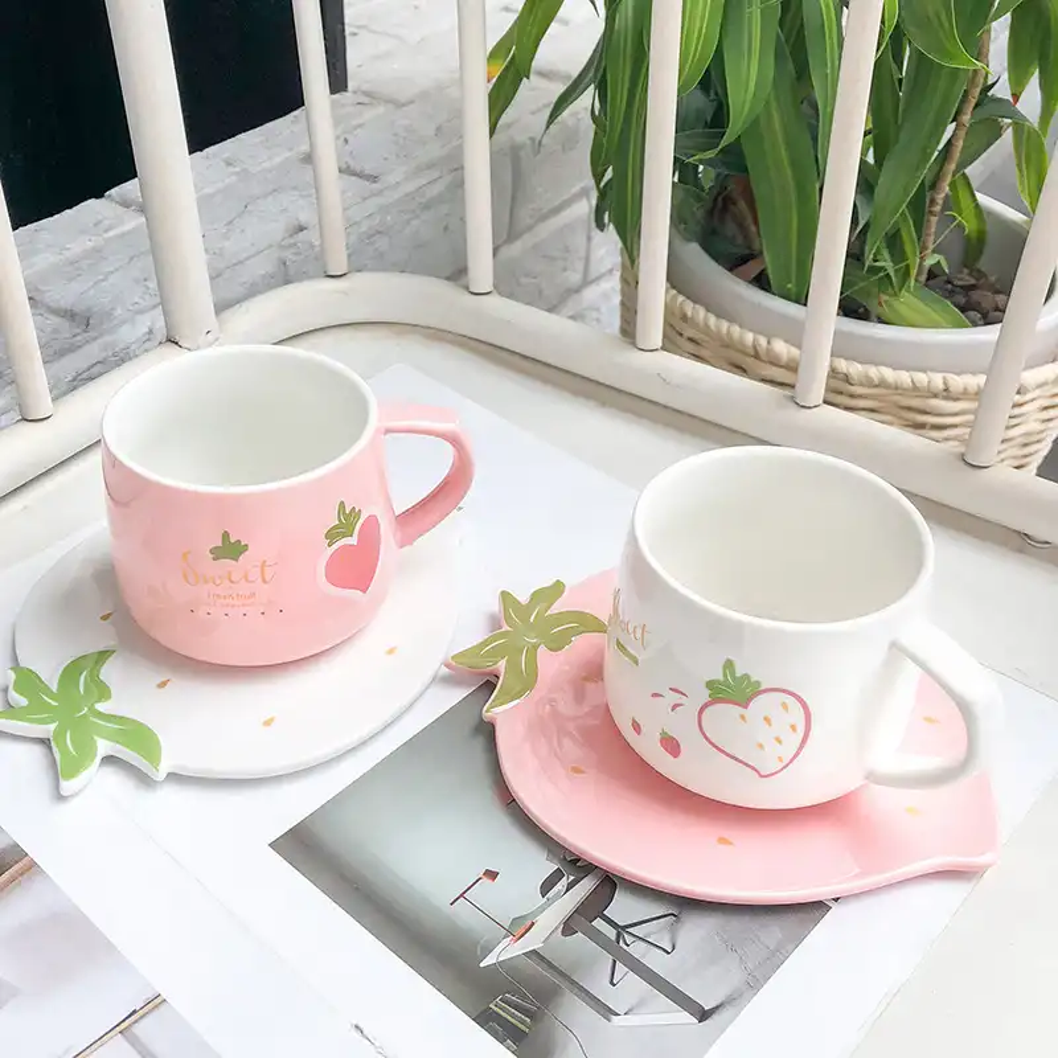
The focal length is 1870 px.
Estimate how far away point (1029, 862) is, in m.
0.535
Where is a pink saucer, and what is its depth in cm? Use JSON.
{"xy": [717, 835], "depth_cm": 52.6}
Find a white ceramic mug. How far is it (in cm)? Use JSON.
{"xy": [780, 632], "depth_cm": 48.7}
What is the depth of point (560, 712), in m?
0.562
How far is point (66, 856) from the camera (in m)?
0.528
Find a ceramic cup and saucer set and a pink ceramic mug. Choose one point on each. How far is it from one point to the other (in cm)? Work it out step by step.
Ceramic cup and saucer set: at (750, 693), depth ≈ 49.7 cm
Pink ceramic mug: at (259, 501), depth ≈ 53.3 cm
Difference in the image plane ≈ 14.5 cm
Depth difference = 53.3 - 49.7 = 3.6 cm
Total distance = sqrt(difference in the image plane^2 + depth difference^2) = sqrt(14.5^2 + 3.6^2) = 14.9 cm
